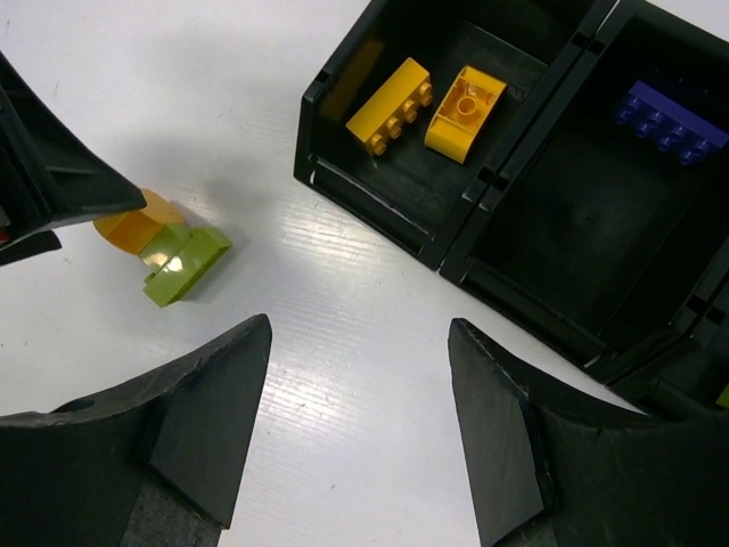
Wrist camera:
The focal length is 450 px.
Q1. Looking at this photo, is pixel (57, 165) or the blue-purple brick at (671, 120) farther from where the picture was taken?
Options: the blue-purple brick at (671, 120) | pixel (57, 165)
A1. the blue-purple brick at (671, 120)

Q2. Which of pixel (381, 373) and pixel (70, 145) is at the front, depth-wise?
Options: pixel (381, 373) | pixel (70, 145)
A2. pixel (70, 145)

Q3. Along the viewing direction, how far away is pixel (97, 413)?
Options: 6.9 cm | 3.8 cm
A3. 6.9 cm

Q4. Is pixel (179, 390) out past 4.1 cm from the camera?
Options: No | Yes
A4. Yes

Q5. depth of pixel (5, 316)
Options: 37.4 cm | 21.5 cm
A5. 37.4 cm

